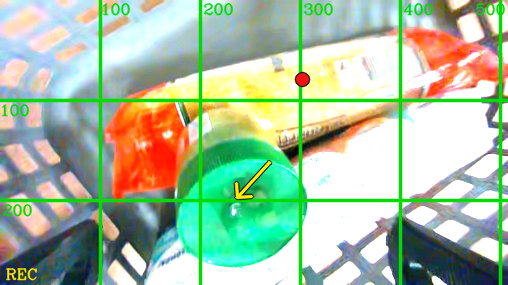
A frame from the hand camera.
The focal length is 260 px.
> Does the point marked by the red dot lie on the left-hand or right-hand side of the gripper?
I'm going with right.
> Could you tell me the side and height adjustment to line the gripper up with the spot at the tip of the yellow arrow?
Jog 6 mm to the left and 8 mm up.
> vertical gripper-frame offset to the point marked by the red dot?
Nudge it 31 mm up.
